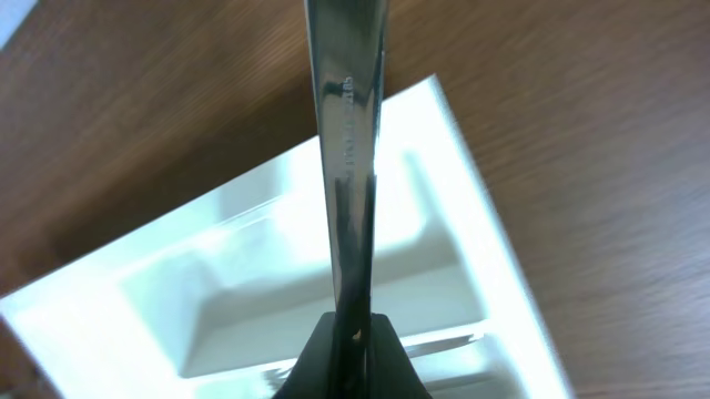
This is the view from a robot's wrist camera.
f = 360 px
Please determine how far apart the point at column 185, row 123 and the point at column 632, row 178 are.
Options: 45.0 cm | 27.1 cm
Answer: 27.1 cm
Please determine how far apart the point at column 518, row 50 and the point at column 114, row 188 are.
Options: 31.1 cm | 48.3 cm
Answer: 31.1 cm
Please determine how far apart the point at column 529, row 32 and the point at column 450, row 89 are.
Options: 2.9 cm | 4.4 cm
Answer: 4.4 cm
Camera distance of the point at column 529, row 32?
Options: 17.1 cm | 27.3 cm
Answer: 17.1 cm
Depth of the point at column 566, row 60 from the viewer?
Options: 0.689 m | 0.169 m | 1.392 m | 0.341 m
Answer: 0.169 m
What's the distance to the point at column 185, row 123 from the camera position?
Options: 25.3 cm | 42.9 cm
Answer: 25.3 cm
